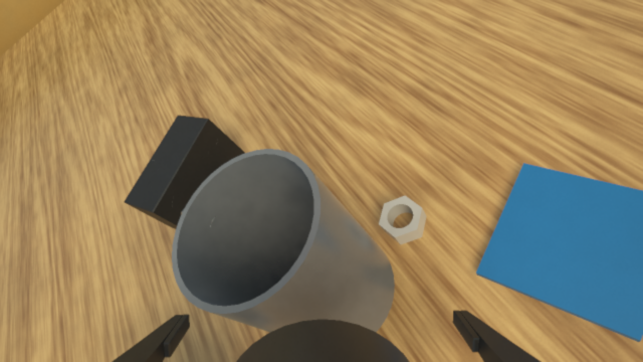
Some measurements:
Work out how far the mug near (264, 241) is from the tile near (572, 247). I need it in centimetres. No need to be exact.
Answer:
17 centimeters.
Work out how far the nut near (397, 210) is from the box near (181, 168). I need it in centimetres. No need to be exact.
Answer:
17 centimeters.
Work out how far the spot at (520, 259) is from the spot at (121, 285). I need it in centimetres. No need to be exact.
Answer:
32 centimeters.
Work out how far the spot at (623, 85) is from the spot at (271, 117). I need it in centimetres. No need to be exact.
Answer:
27 centimeters.
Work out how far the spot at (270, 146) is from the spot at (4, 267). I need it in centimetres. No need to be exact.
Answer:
35 centimeters.
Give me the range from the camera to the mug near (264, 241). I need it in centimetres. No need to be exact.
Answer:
25 centimeters.
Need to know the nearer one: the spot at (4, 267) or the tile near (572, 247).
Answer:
The tile near (572, 247).
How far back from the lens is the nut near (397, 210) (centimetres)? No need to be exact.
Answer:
26 centimeters.
